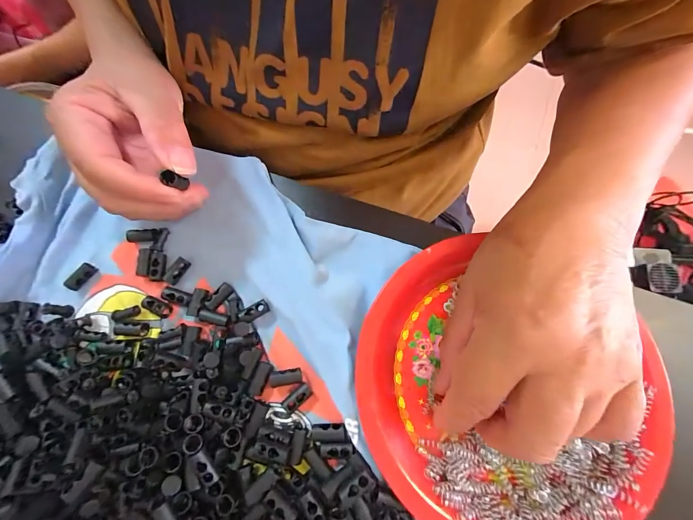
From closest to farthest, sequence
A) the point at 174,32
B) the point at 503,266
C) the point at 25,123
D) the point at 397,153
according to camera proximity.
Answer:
the point at 503,266, the point at 174,32, the point at 397,153, the point at 25,123

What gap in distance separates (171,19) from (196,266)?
0.489 ft

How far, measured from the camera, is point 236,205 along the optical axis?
0.221 m

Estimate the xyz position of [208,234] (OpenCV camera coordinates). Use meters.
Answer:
(-0.096, -0.018, 0.218)

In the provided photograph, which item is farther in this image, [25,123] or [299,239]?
[25,123]

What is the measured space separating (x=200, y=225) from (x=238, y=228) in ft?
0.093

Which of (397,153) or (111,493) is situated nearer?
(111,493)

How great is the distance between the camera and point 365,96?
0.198 metres

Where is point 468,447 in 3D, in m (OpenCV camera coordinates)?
(0.067, 0.102, 0.171)

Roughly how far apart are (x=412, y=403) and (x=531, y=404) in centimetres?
7.0

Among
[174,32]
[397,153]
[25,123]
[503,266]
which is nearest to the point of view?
[503,266]

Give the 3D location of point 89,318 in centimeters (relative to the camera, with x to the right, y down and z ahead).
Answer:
(-16.4, 3.8, 20.0)

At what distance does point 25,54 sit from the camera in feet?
1.628

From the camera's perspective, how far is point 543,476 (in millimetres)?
166

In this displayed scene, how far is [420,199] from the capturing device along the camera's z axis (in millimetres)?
314

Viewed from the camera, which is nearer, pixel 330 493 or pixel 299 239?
pixel 330 493

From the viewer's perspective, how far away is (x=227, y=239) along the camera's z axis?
0.215 metres

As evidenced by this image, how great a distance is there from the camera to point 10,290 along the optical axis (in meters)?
0.202

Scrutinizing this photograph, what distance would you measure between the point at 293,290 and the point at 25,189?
0.673 feet

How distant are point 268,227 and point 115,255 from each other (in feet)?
0.345

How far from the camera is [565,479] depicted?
16.5 cm

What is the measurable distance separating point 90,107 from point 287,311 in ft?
0.503

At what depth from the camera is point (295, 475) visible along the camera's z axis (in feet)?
0.555
